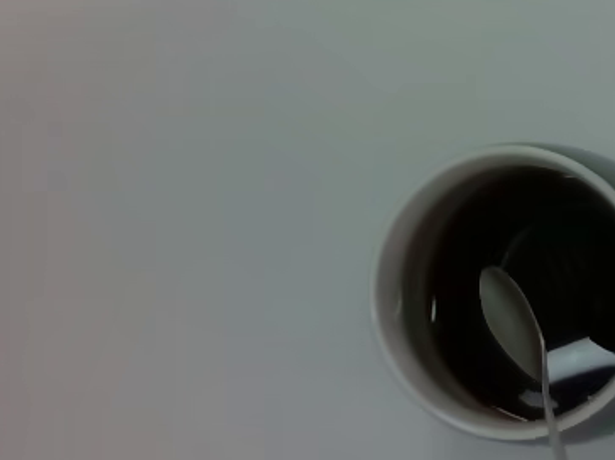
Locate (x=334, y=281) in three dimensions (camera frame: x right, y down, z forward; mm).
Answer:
(10, 20, 393)

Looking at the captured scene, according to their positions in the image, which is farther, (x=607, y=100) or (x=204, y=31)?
(x=204, y=31)

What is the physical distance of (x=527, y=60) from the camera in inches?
14.46

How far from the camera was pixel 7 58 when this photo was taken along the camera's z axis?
471mm

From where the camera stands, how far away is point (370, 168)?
1.282ft

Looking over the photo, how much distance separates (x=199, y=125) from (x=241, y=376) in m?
0.103

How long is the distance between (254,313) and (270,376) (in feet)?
0.081

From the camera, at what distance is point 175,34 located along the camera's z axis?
43.4cm

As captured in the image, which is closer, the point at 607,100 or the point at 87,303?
the point at 607,100

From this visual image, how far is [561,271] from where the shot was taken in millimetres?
340

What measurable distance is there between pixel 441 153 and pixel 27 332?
197mm

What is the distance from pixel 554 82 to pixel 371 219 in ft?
0.278

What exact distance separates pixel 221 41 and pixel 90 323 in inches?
5.10

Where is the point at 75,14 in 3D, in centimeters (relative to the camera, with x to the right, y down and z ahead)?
(-10.2, -9.5, 45.7)

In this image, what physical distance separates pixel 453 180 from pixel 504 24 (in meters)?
0.088

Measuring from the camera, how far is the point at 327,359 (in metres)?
0.392

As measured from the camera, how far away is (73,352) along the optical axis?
1.447 feet

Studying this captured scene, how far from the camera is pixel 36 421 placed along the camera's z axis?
0.445 metres

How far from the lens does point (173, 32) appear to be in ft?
1.426

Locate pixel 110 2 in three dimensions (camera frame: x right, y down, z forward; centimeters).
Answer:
(-8.5, -9.9, 45.0)

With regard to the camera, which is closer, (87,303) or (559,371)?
(559,371)
